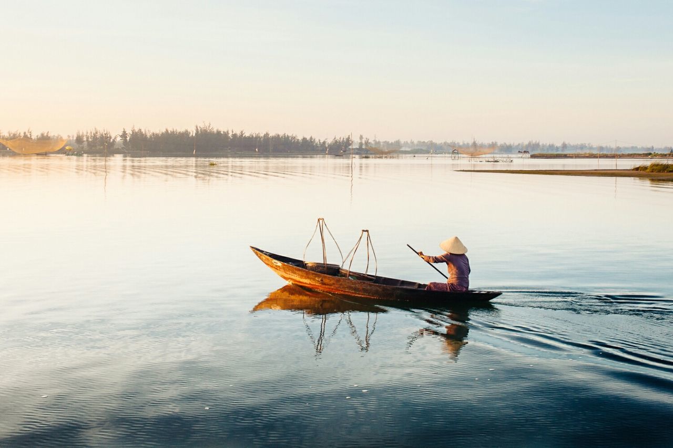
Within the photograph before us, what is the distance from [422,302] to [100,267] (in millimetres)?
10686

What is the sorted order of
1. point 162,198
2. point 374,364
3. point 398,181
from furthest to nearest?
point 398,181 → point 162,198 → point 374,364

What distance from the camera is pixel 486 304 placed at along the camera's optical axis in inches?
591

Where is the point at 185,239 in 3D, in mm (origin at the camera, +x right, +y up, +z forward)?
(-6230, -628, 26203)

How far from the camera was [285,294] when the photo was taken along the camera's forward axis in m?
17.0

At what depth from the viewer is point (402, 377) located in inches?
412

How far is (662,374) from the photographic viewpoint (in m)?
10.3

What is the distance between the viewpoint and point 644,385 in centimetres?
988

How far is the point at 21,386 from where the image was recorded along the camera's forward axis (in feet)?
32.1

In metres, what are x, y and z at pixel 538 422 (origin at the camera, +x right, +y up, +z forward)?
(2.77, -2.71, 8.70)

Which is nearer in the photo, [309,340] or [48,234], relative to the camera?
[309,340]

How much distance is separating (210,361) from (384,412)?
367cm

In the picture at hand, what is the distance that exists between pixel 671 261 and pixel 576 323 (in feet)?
32.9

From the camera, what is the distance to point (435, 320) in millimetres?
14172

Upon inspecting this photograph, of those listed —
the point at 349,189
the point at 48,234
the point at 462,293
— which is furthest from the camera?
the point at 349,189

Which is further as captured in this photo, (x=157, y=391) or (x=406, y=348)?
(x=406, y=348)

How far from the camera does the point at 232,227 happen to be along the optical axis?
30078mm

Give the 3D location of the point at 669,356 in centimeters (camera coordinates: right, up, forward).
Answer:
(579, -230, 1105)

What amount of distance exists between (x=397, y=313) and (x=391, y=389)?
506 centimetres

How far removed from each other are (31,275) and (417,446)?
14641 millimetres

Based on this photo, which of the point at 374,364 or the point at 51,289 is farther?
the point at 51,289

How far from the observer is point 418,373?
35.2 feet

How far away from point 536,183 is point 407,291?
5741 centimetres
